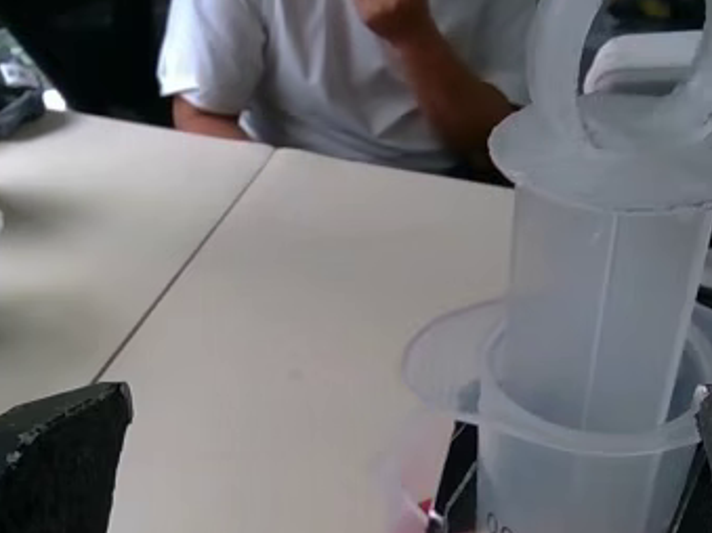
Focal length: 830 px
Q: Are the camera and the point at column 570, row 445 separated by more than 20 centimetres?
A: No.
Q: How distant is the point at column 343, row 51 from the syringe @ column 608, row 456?
A: Just about 88.0 centimetres.
Q: Is the point at column 610, row 181 further away from the camera than the point at column 297, row 154?
A: No.
Q: Along the viewing direction, how far away is the syringe @ column 608, row 456?
A: The camera is 13.0 centimetres from the syringe @ column 608, row 456.
